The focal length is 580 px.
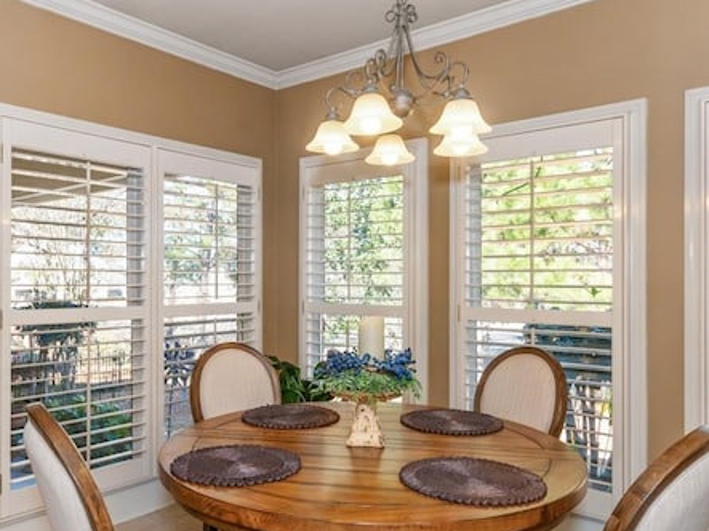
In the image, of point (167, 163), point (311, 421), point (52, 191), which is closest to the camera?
point (311, 421)

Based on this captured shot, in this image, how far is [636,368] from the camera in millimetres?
2707

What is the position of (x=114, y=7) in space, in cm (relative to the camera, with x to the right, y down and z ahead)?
(-125, -135, 301)

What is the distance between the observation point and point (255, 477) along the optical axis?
1544mm

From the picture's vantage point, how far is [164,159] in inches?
131

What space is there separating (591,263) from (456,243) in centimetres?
70

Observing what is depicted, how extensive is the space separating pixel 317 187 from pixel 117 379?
176cm

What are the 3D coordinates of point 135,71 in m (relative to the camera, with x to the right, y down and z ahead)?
(-1.23, -1.09, 3.22)

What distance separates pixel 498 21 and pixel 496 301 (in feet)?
4.84

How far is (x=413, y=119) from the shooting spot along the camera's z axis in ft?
11.3

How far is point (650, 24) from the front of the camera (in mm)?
2752

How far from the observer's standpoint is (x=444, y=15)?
3.19 m

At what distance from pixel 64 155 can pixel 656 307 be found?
2908mm

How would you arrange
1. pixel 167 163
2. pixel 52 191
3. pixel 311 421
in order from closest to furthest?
pixel 311 421 → pixel 52 191 → pixel 167 163

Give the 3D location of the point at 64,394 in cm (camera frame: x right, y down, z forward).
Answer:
(-144, 64, 278)

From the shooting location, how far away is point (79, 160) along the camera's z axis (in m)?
2.92

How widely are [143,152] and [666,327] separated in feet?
9.14

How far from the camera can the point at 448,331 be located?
326 cm

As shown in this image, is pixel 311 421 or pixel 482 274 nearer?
pixel 311 421

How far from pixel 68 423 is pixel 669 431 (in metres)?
2.84

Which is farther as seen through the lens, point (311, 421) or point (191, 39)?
point (191, 39)

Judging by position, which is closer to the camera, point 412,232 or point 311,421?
point 311,421

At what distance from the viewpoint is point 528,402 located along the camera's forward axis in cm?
250
